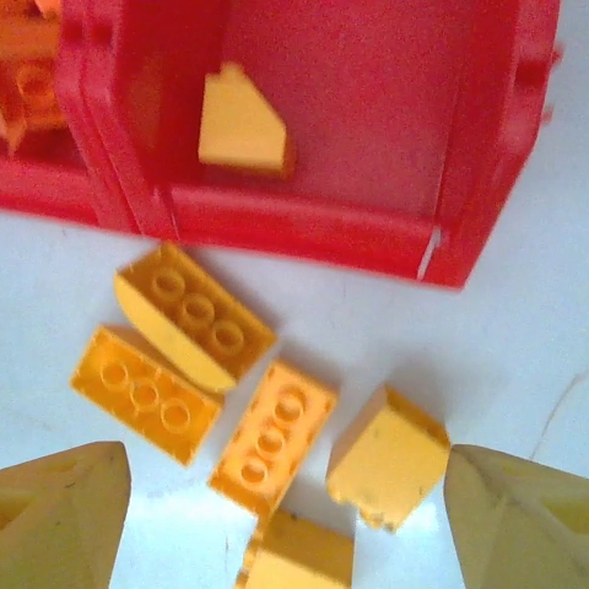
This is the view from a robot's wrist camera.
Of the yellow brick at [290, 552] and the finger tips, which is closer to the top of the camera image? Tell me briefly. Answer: The finger tips are closer to the top edge than the yellow brick at [290, 552].
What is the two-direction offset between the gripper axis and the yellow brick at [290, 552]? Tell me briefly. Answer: You'd move 0.2 cm to the right and 10.6 cm down.
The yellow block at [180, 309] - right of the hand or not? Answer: no
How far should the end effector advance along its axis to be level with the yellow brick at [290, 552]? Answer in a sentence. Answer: The forward offset of the yellow brick at [290, 552] from the gripper's fingertips along the gripper's axis is 5.6 cm.
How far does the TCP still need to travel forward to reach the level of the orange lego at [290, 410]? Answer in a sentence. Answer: Moving straight along its axis, the tool tip reaches the level of the orange lego at [290, 410] after 9.2 cm.
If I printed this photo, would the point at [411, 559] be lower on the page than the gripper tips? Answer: Yes.
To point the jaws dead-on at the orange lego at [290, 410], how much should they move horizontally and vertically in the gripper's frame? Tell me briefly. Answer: You'd move 0.2 cm to the right and 6.3 cm down.
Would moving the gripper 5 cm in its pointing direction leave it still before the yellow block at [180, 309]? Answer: yes
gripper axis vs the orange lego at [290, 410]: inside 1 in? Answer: no
